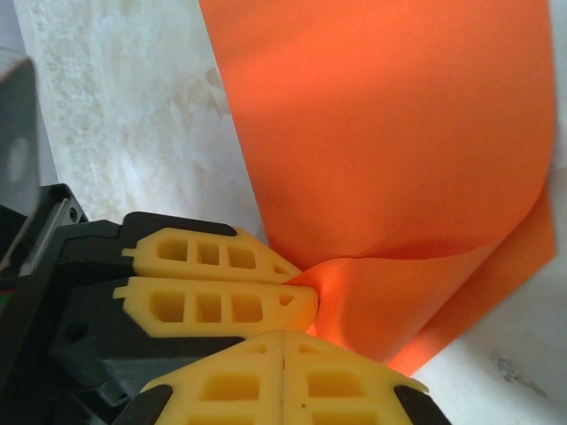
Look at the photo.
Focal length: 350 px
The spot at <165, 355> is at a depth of 8.5 centimetres.
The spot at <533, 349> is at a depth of 7.7 centimetres.
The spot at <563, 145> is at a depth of 6.5 centimetres.
